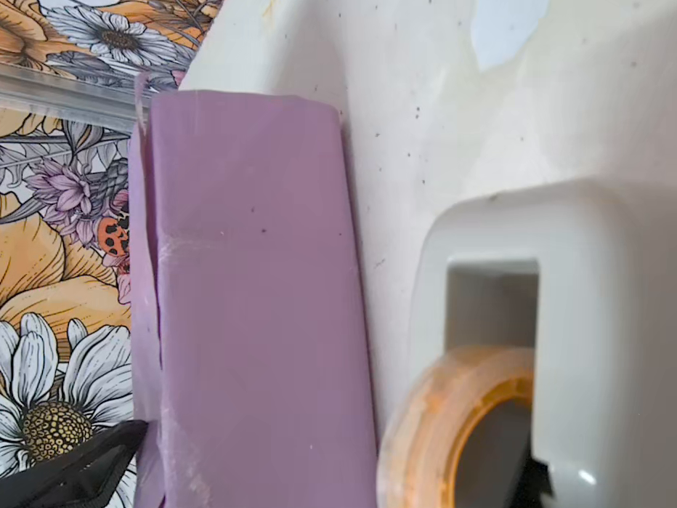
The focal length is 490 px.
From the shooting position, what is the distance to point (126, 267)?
869mm

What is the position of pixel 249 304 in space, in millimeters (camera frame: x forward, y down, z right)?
(204, 20, -32)

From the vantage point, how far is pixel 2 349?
0.803 meters

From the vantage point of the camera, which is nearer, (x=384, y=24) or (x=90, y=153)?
(x=384, y=24)

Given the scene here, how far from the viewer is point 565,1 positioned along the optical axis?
0.128m

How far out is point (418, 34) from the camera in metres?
0.194

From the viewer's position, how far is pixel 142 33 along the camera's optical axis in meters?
0.668

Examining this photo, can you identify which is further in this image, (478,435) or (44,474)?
(44,474)

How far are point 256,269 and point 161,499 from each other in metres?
0.084

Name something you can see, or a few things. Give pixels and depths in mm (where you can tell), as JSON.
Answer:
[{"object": "orange tape roll", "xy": [447, 476], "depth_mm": 71}, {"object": "grey tape dispenser", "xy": [674, 369]}]

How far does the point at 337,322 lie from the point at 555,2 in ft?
0.437

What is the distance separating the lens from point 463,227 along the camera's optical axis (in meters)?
0.084

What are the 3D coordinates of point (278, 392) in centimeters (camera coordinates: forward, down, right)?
(19.0, 5.0, -2.1)

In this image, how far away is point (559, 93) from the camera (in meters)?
0.127

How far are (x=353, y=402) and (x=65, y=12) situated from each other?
1.943 feet

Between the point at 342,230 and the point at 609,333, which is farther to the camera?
the point at 342,230

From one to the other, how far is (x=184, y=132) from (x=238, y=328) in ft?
0.268

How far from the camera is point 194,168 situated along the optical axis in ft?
0.738
